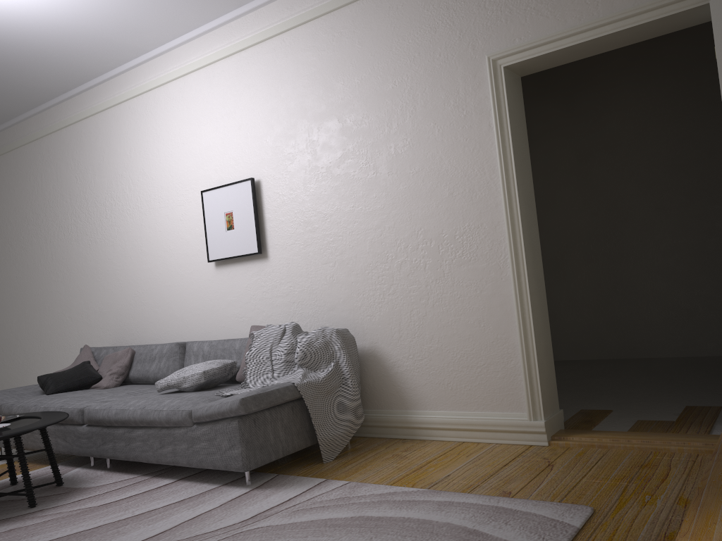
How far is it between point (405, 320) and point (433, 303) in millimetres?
239

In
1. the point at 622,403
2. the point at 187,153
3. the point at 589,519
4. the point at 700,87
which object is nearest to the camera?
the point at 589,519

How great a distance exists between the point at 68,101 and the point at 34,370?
2.84 metres

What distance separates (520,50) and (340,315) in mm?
2058

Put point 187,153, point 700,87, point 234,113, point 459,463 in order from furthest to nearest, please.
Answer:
1. point 700,87
2. point 187,153
3. point 234,113
4. point 459,463

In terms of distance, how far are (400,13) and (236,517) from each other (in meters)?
3.08

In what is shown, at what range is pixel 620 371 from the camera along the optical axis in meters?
5.77

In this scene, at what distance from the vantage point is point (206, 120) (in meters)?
5.01

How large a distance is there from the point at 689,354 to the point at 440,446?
362cm

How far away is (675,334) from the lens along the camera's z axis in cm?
625

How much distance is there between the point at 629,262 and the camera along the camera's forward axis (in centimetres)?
646

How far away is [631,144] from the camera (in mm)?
6416

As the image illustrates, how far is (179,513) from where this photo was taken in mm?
3006

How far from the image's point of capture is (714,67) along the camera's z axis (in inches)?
235

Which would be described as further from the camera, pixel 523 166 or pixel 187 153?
pixel 187 153

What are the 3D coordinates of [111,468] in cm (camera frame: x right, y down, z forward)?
(-180, 129, 408)

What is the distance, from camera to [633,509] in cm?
248

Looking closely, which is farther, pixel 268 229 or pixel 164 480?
pixel 268 229

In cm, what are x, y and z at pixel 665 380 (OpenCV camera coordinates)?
(230, 89, 513)

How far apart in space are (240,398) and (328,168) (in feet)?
5.84

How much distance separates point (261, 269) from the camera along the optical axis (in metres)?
4.73

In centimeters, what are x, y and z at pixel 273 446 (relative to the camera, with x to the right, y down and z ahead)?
(-62, 97, 345)

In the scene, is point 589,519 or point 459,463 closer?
point 589,519
